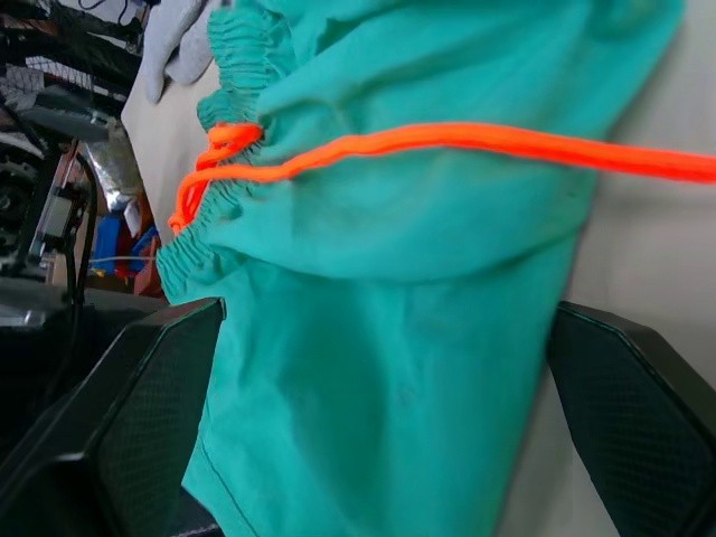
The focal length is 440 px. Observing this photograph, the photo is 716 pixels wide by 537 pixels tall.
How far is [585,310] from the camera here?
8.7cm

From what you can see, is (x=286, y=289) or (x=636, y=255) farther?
(x=286, y=289)

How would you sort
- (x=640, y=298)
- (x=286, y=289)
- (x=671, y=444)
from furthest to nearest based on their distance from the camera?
(x=286, y=289) > (x=640, y=298) > (x=671, y=444)

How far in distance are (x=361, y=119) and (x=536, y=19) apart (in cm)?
4.8

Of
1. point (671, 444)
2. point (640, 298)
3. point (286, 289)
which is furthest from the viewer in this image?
point (286, 289)

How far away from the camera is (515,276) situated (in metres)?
0.092

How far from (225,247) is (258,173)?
1.00 inches

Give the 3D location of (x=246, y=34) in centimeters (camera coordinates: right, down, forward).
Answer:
(-4.2, -8.6, 16.2)

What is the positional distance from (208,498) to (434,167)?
107 millimetres

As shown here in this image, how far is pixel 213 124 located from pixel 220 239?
63 millimetres

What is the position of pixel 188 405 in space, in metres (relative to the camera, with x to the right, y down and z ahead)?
(-0.032, 0.026, 0.081)

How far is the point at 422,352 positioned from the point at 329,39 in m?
0.101

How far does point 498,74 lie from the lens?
94 millimetres

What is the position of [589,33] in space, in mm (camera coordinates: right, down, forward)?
(45, -45, 86)

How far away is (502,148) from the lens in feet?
0.277

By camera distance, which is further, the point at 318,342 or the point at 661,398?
the point at 318,342

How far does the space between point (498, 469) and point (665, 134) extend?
0.246 feet

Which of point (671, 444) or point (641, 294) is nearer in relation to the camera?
point (671, 444)

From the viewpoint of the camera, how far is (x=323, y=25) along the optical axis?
0.135 metres

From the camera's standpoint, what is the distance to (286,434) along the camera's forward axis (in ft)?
0.358

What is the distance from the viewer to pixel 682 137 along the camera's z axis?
0.274 ft

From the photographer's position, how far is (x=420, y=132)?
0.094m

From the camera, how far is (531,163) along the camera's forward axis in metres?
0.086
